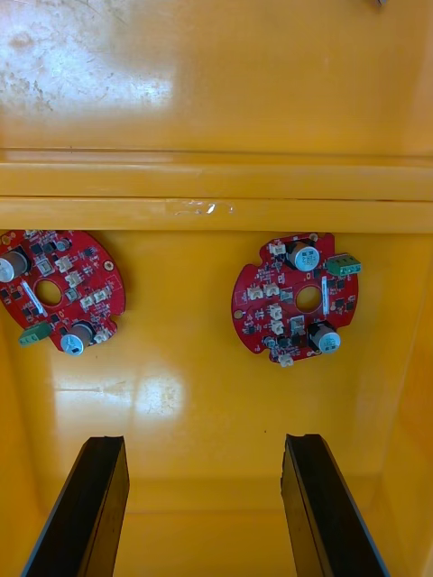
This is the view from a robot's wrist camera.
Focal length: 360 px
Q1. Give me the depth of the surface at <332, 295>.
A1. 24.4 cm

Q2. Find the distance between the surface at <362, 376> and the camera.
A2. 27.4 cm

Q3. Depth-wise, which is further back, the surface at <358, 352> or the surface at <356, 121>?
A3. the surface at <358, 352>

Q4. What's the depth of the surface at <316, 300> in this frame?
A4. 24.5 cm

Q5. Estimate the camera's range to the surface at <329, 334>.
A5. 23.5 cm

Q6. Estimate how far from the lens the surface at <363, 154> is.
A6. 21.8 cm

Q7. Let me check the distance from the surface at <362, 376> to the surface at <356, 121>.
A7. 18.4 cm

